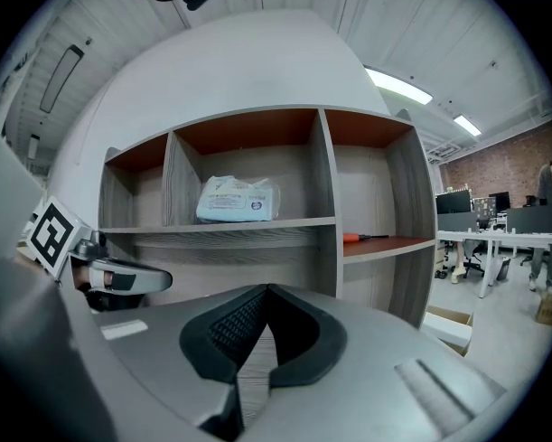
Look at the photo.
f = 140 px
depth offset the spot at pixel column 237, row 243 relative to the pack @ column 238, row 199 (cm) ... 12
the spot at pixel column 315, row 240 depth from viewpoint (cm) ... 32
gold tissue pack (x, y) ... gold tissue pack not found
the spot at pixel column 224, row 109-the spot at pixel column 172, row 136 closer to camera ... spot at pixel column 172, row 136
